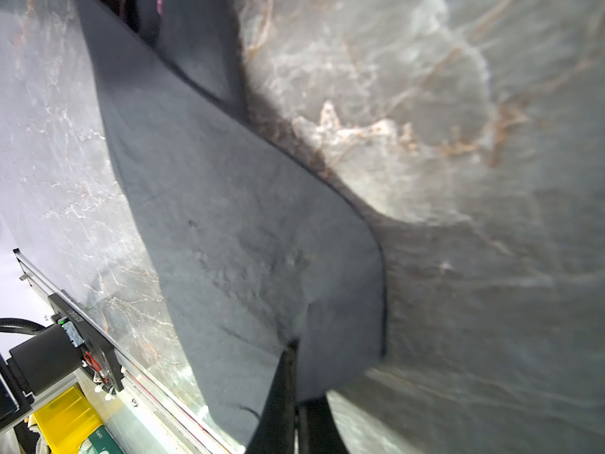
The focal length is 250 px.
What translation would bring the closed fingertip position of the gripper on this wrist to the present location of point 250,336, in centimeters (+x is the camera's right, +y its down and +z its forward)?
(-1.7, -0.6, 0.7)

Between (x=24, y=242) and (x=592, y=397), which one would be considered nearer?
(x=592, y=397)

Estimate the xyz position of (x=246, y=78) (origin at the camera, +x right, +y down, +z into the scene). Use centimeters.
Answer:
(-1.5, -3.8, 6.8)

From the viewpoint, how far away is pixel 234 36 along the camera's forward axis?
6.5 centimetres

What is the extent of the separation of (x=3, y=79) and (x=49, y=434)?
718mm

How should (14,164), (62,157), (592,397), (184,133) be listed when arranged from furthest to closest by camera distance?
(14,164)
(62,157)
(184,133)
(592,397)

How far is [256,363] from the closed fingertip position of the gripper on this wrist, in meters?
0.021

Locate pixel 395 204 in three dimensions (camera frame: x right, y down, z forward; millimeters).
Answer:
(21, -5, 60)

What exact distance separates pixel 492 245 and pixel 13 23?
25.0cm

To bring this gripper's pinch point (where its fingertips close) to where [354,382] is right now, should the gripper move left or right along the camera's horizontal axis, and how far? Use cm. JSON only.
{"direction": "right", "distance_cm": 2.1}

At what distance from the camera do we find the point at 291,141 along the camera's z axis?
2.67 inches

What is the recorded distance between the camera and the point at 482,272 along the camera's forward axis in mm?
55

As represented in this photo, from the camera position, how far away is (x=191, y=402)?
0.630 feet

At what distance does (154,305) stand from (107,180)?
3.12 inches

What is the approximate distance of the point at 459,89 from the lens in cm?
4.6

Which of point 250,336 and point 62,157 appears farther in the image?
point 62,157

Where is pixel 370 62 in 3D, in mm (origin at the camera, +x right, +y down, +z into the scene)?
(14, -32, 52)

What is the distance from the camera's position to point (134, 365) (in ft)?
0.838

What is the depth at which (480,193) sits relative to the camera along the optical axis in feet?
0.165

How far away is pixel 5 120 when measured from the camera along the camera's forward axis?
21.4cm

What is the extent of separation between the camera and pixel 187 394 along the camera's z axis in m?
0.191

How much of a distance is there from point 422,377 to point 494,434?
19mm

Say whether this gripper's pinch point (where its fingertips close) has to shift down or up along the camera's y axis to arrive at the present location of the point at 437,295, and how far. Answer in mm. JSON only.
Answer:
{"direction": "up", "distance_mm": 32}

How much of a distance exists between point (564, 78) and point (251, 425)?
0.534 feet

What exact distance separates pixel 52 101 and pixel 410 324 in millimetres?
215

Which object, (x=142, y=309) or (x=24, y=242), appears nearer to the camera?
(x=142, y=309)

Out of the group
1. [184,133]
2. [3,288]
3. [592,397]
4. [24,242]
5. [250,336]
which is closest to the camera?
[592,397]
